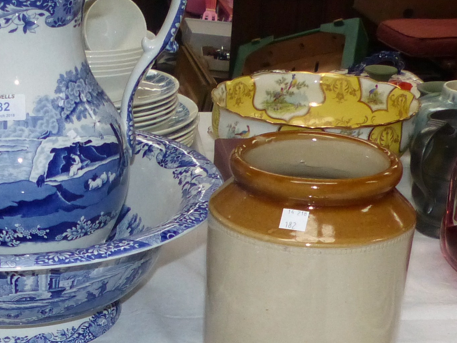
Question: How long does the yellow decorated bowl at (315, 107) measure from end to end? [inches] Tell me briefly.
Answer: I'd guess 8.9 in.

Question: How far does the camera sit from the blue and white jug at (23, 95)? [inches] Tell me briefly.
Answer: 39.9 in.

